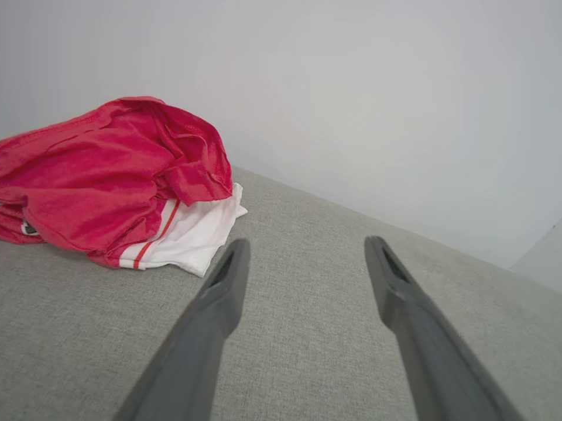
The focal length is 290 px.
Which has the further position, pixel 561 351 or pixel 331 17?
pixel 331 17

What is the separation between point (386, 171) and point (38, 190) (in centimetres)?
49.5

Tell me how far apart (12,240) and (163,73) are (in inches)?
14.51

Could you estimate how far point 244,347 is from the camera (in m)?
0.213

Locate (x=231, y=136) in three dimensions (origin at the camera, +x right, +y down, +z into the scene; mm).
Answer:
(-90, -136, 529)

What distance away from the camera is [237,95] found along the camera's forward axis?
0.494m

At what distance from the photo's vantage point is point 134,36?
46.5cm

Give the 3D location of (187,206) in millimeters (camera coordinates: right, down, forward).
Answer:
(-86, -4, 274)

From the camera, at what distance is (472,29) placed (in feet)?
1.290

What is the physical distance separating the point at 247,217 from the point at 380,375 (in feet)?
0.637

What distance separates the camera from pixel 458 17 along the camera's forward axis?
0.388 metres

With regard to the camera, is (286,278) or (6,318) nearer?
(6,318)

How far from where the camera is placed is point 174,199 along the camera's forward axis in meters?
0.292

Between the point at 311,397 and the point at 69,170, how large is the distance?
241 millimetres

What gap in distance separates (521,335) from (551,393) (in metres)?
0.058

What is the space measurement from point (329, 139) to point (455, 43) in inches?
9.76

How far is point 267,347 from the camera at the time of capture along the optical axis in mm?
217

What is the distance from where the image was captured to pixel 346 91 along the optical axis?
0.467 metres

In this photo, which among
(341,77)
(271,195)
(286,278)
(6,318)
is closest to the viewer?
(6,318)

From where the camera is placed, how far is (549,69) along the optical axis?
0.404 metres

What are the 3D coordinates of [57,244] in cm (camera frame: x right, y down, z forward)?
(-15.4, 2.3, 20.8)

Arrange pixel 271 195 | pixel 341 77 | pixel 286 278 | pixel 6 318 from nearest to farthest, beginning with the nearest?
pixel 6 318, pixel 286 278, pixel 271 195, pixel 341 77

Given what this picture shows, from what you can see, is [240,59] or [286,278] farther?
[240,59]
